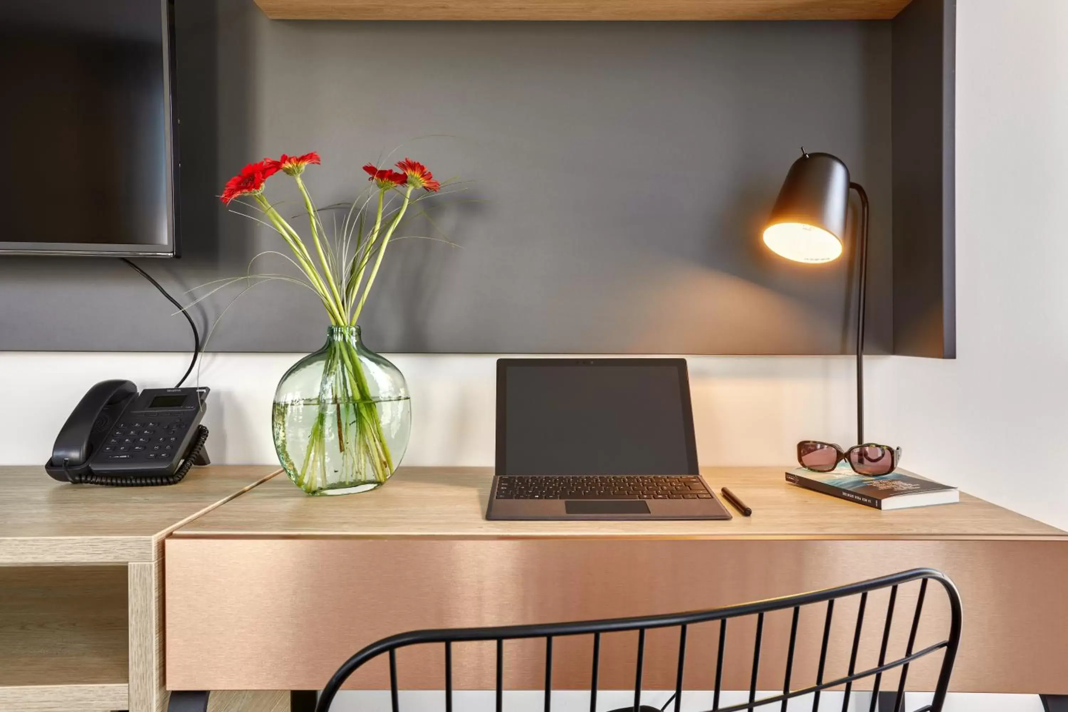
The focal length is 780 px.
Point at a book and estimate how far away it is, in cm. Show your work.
Pixel: (876, 488)
Edge pixels: (786, 477), (959, 496)
Apparent size = √((959 - 786)² + (496 - 477)²) = 174 px
Physical size ≈ 23.2 cm
Distance = focal length × physical size / apparent size = 780 × 23.2 / 174 = 104.0 cm
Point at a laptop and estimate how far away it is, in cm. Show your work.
Pixel: (597, 442)
Edge pixels: (497, 427), (695, 455)
Apparent size = √((695 - 497)² + (455 - 427)²) = 200 px
Physical size ≈ 29.6 cm
Distance = focal length × physical size / apparent size = 780 × 29.6 / 200 = 115.4 cm
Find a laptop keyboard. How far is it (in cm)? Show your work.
Pixel: (600, 488)
Edge pixels: (498, 486), (711, 494)
Apparent size = √((711 - 498)² + (494 - 486)²) = 213 px
Physical size ≈ 29.0 cm
Distance = focal length × physical size / apparent size = 780 × 29.0 / 213 = 106.2 cm
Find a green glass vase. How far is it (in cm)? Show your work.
Pixel: (341, 416)
Edge pixels: (330, 493), (354, 327)
Apparent size = √((354 - 330)² + (493 - 327)²) = 168 px
Physical size ≈ 23.1 cm
Distance = focal length × physical size / apparent size = 780 × 23.1 / 168 = 107.2 cm
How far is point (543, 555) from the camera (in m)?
0.892
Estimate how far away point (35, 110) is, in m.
1.197
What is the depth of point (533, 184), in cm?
128.5
